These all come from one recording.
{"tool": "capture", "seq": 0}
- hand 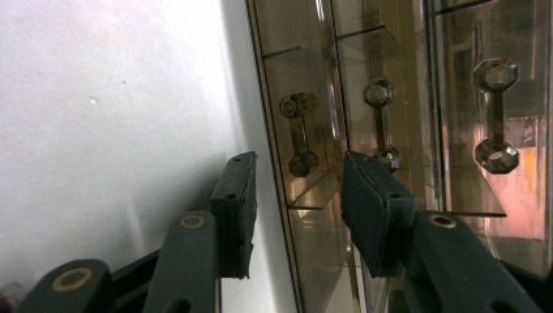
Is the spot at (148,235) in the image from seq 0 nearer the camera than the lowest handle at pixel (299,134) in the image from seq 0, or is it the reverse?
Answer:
The spot at (148,235) in the image from seq 0, I think.
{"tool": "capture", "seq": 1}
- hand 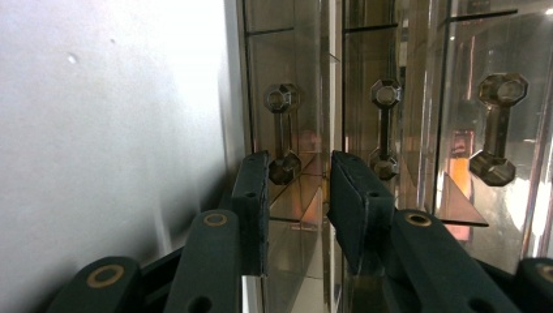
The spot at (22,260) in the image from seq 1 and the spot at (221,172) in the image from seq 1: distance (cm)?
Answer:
Best guess: 5.4 cm.
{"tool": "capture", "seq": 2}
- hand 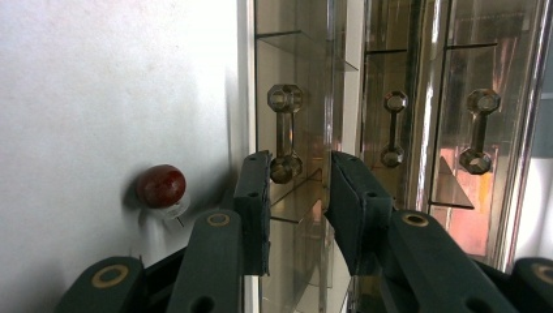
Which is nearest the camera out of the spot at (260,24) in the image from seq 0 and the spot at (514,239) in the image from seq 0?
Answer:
The closer one is the spot at (514,239) in the image from seq 0.
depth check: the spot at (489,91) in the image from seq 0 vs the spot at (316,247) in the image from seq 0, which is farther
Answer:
Probably the spot at (316,247) in the image from seq 0.
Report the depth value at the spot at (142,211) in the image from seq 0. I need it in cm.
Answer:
Around 7.7 cm.
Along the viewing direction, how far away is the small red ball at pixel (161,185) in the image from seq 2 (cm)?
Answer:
It's about 6.4 cm away.
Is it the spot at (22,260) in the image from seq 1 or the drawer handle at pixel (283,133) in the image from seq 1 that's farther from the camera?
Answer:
I'd go with the drawer handle at pixel (283,133) in the image from seq 1.
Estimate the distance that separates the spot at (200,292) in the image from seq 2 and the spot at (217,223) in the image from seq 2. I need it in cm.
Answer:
About 1.9 cm, straight-line.
